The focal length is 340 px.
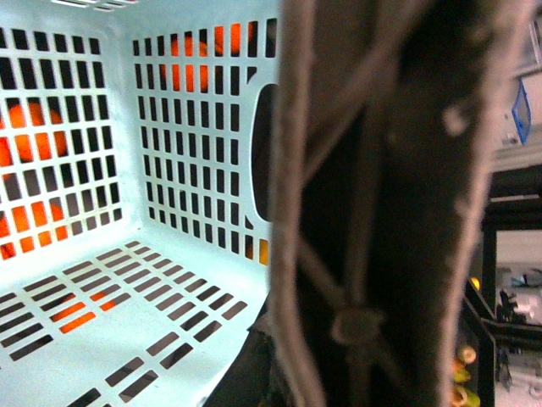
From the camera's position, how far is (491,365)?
0.088 metres

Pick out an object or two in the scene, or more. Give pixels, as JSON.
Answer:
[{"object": "brown ribbed handle", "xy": [380, 203]}]

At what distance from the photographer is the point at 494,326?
3.50 inches
